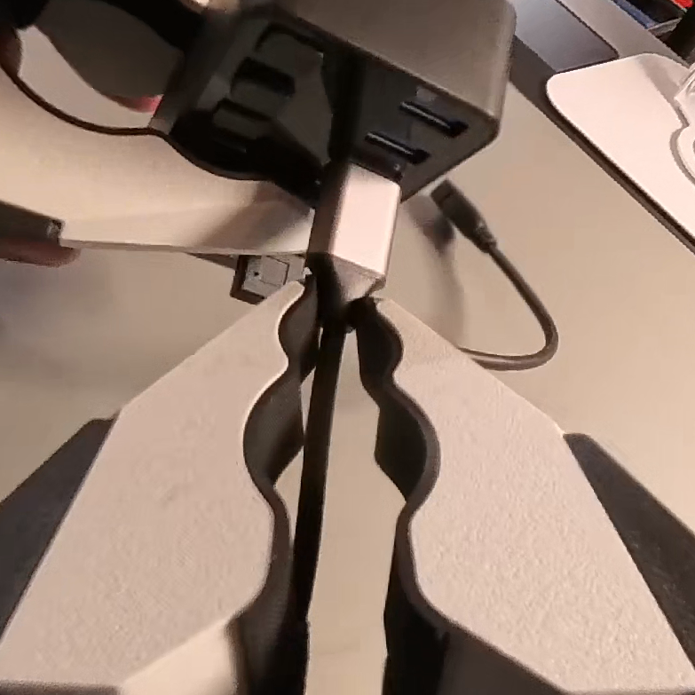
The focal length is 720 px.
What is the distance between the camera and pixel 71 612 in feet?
0.231

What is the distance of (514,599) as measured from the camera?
73 mm

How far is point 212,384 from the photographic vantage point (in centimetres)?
10.4

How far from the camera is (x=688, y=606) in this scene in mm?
73

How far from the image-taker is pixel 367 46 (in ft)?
0.365

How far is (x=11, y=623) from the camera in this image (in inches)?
2.73
